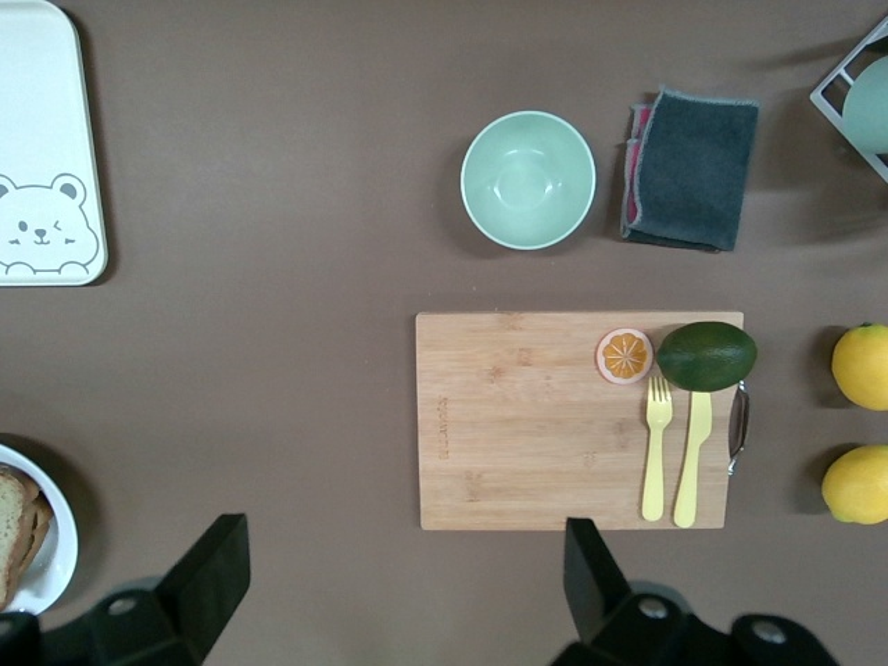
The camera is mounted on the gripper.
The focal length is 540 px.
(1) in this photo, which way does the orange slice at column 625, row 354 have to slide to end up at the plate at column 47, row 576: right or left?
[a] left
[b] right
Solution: a
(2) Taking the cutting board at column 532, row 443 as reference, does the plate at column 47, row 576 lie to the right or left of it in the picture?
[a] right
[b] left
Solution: b
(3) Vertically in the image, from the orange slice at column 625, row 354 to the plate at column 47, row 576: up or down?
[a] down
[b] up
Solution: a
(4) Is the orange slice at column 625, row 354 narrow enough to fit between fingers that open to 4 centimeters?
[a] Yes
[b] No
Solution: b
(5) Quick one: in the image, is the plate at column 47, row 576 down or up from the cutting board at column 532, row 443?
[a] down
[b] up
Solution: a
